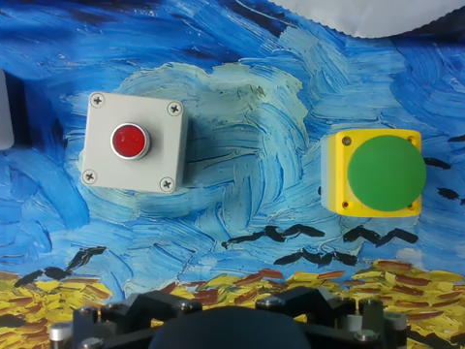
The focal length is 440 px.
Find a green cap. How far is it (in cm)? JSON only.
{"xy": [387, 174], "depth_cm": 34.2}
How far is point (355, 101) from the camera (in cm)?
42.6
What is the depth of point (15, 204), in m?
0.42
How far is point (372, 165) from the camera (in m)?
0.34
